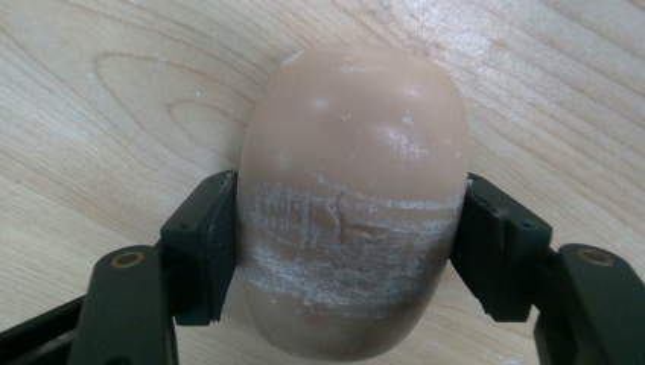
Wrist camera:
**Estimate how far from the lens pixel (318,219) is.**
0.070 meters

**Tell me how much more distant pixel (438,341) is than pixel (283,213).**
0.052 meters

**How much farther into the scene does pixel (513,336) lie than pixel (379,341)?**
0.042 meters

**How much distance lies between pixel (379,341) and pixel (438,341), point to point?**
0.056 meters

**Compute the depth of pixel (408,303) in camera coordinates.**
0.079 meters

**how far away is pixel (441,154) from the camera in this shot**
0.070 meters

**What distance is there between pixel (513,336) and pixel (441,154)?**
0.095 meters

